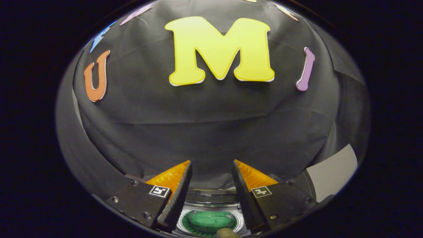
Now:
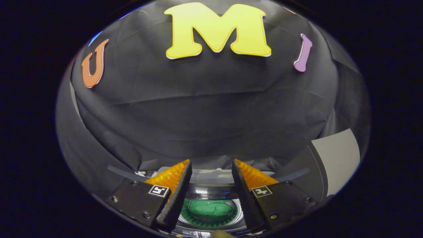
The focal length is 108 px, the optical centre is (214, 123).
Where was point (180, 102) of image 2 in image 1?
[184, 127]
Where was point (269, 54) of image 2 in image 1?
[272, 78]
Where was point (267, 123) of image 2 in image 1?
[268, 144]
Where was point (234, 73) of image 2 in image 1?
[237, 100]
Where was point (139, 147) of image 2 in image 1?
[142, 164]
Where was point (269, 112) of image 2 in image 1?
[271, 134]
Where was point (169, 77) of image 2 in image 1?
[173, 102]
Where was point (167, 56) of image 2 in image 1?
[170, 82]
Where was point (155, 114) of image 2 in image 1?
[159, 136]
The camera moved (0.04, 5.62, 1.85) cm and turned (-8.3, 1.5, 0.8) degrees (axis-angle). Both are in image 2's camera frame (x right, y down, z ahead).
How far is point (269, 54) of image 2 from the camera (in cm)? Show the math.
Match in image 1: (272, 78)
Lens distortion: too large to triangulate
Depth ≈ 29.9 cm
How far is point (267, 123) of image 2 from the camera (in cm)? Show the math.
Match in image 1: (268, 144)
Lens distortion: too large to triangulate
Depth ≈ 60.0 cm
